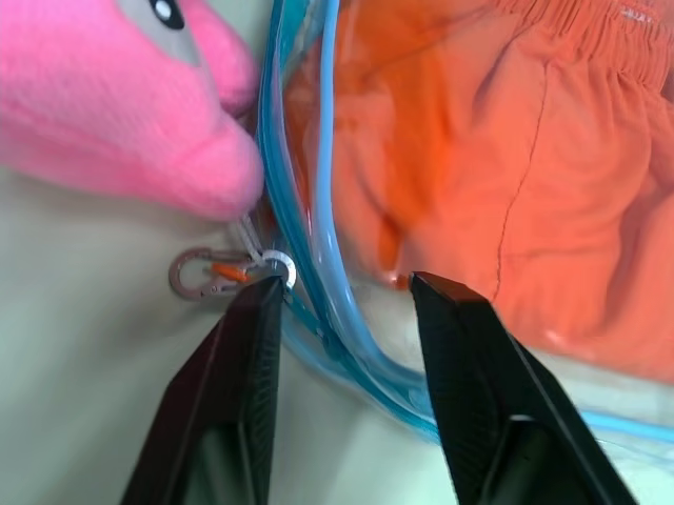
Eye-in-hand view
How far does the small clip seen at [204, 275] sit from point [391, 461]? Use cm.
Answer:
approximately 7.2 cm
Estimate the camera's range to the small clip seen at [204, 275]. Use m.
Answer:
approximately 0.113 m
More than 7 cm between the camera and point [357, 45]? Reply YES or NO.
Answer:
YES
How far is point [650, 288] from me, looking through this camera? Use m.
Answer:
approximately 0.135 m
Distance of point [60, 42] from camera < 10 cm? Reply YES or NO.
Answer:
YES
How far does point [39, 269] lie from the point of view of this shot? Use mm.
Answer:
approximately 104 mm
